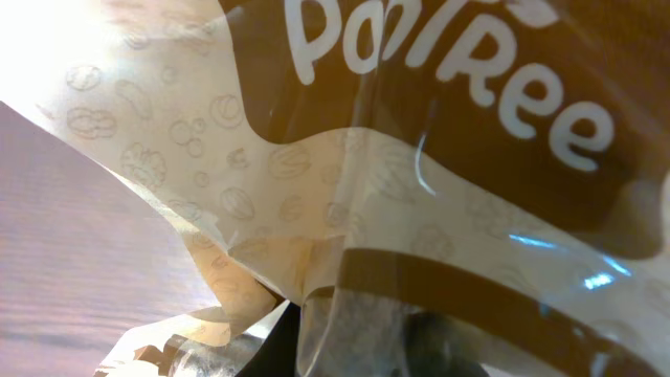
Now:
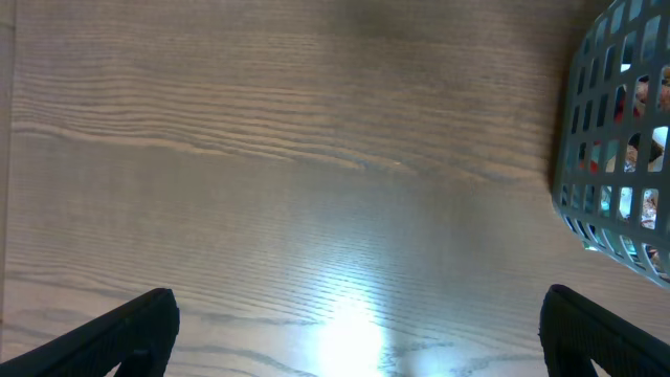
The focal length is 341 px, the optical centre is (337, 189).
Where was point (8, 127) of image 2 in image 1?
out of view
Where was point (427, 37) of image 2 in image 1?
out of view
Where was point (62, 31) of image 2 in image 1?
out of view
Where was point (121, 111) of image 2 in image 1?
out of view
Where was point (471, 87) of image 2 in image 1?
out of view
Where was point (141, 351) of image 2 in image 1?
on the gripper
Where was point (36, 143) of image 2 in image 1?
out of view
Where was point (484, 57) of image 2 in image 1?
out of view
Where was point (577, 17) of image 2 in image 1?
out of view
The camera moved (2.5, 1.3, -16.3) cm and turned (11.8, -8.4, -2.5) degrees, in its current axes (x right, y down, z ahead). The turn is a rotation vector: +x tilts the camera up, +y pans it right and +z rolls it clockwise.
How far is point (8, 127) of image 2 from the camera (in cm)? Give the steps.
Same point in image 1: out of view, so can't triangulate
Depth by eye ≈ 42.9 cm
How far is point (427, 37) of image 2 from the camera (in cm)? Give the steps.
Same point in image 1: out of view, so can't triangulate
Depth by eye ≈ 36.5 cm
